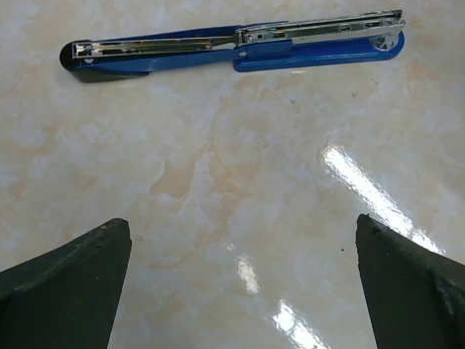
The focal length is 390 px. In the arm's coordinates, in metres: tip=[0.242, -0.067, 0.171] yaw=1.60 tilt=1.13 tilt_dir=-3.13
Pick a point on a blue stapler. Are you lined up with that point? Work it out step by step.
Blue stapler: at (366, 38)
Where the gripper would land if it went straight down: (239, 254)
Gap right in the picture ≈ 0.110 m
Gap up in the picture ≈ 0.182 m
Picture right, in the arm's axes = (cos(yaw), sin(yaw)) = (cos(1.60), sin(1.60)) = (-0.029, 1.000)
Picture up, in the arm's axes = (-sin(yaw), cos(yaw)) = (-1.000, -0.029)
Move = gap right × picture right + gap up × picture up = 0.110 × (-0.029, 1.000) + 0.182 × (-1.000, -0.029) = (-0.185, 0.105) m
New position = tip + move = (0.242, -0.067) + (-0.185, 0.105) = (0.057, 0.038) m
Distance to move = √((-0.185)² + 0.105²) = 0.213 m
Lined up (within 0.02 m)? 0.213 ≥ 0.02, so no
